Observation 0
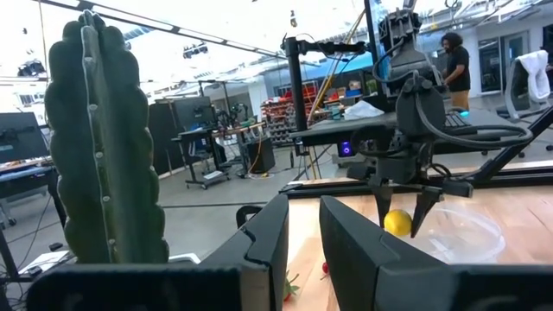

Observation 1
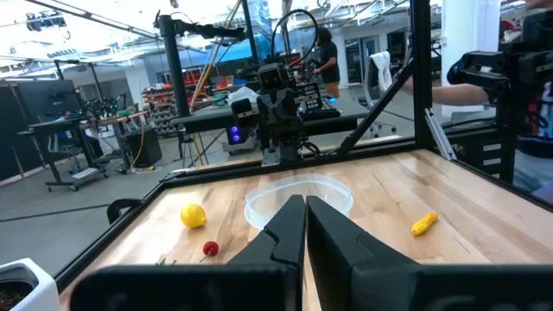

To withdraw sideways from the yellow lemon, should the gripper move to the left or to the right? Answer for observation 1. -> right
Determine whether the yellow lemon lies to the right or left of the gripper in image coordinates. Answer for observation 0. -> right
